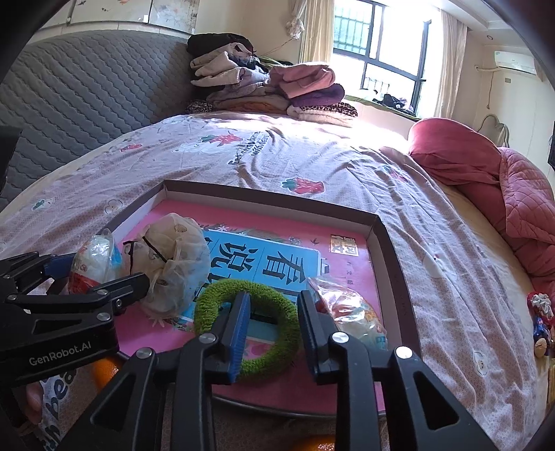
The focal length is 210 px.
Input: Based on this photo, what's the distance between the beige drawstring pouch at column 173, row 264 and the shallow box tray at column 271, row 196? Reply in plain English.
Output: The distance is about 157 millimeters.
Input: How far into the scene is the spot at pixel column 285, row 304, counting from the camera? Reply in plain English.
Output: Around 148 millimeters.
Input: Need the farther of the shallow box tray at column 271, row 196 and the wrapped toy egg at column 92, row 265 from the camera. Reply in plain English.
Output: the shallow box tray
Input: Which is the closer of the two, the beige drawstring pouch at column 173, row 264 or the spot at pixel column 363, row 90? Reply in plain English.
Output: The beige drawstring pouch at column 173, row 264, it seems.
Input: What distance separates the spot at pixel column 143, row 200 from the camera? Reply in plain English.
Output: It's 238 millimeters away.
Input: How much distance separates the camera from the spot at pixel column 317, row 82? Reply in plain English.
Output: 843 millimeters, roughly.
Input: What depth would a depth sensor at the camera report for the spot at pixel column 344, row 325? Reply in plain English.
Output: 106 millimeters from the camera.
